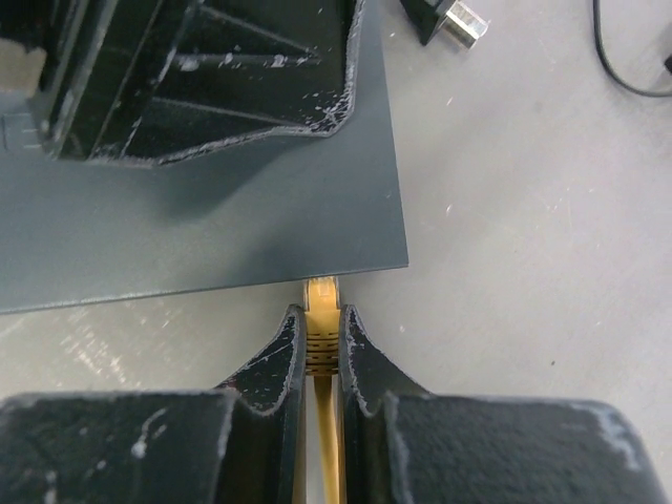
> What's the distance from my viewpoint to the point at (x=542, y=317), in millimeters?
177 mm
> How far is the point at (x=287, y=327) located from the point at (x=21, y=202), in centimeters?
8.8 cm
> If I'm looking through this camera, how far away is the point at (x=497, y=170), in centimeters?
17.8 cm
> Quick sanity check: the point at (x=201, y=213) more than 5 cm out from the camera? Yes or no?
yes
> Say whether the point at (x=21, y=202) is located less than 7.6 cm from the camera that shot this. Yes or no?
no
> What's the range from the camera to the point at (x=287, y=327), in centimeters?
11.4 cm
